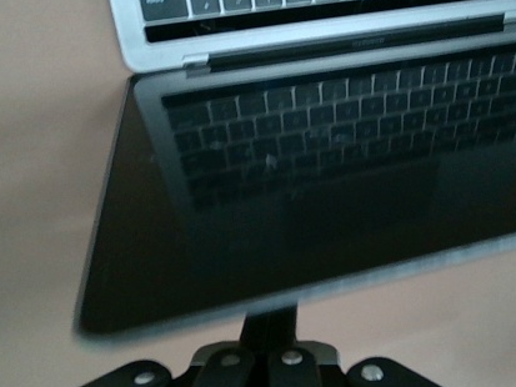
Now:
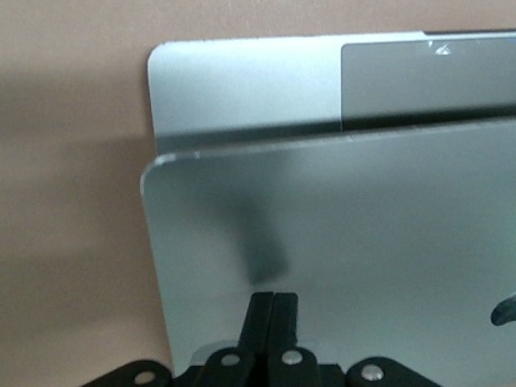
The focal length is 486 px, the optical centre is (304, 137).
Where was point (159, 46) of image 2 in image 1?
out of view
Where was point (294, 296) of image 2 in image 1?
on the gripper
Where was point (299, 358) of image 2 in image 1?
on the gripper
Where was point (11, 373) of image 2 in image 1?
out of view
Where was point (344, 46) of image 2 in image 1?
out of view
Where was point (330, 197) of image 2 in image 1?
out of view
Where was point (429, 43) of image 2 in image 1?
out of view
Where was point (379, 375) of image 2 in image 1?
on the gripper
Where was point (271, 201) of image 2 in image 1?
out of view
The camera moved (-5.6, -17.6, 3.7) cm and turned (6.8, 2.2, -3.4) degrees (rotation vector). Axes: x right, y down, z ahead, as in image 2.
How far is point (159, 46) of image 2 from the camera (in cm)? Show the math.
In image 1: out of view, so can't triangulate
Depth ≈ 19.8 cm
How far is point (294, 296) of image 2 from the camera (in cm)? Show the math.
In image 1: it moves with the camera, so can't triangulate
Depth ≈ 15.8 cm
